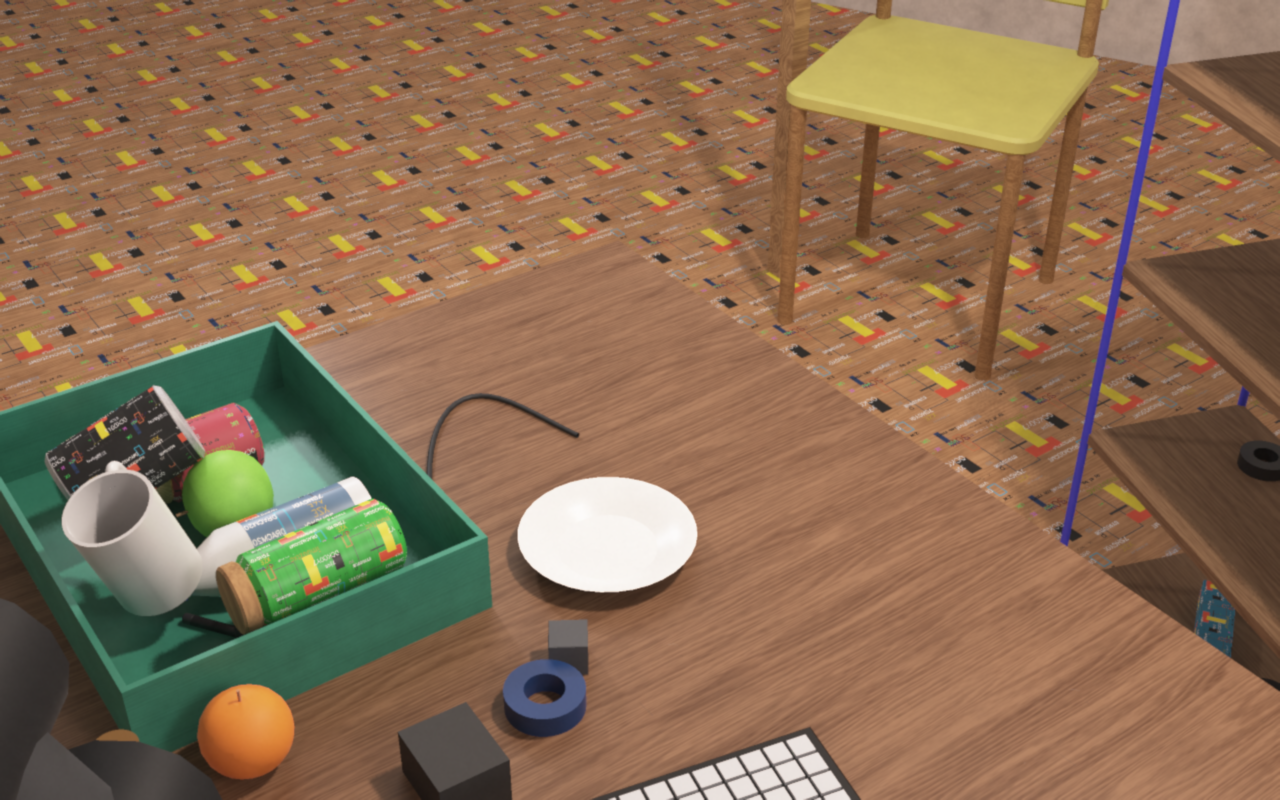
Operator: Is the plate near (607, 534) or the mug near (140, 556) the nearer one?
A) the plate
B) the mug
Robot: B)
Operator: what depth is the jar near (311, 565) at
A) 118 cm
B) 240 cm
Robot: A)
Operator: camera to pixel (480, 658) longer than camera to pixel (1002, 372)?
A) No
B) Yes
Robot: A)
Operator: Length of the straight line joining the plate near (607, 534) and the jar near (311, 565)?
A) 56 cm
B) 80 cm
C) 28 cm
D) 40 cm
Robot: C)
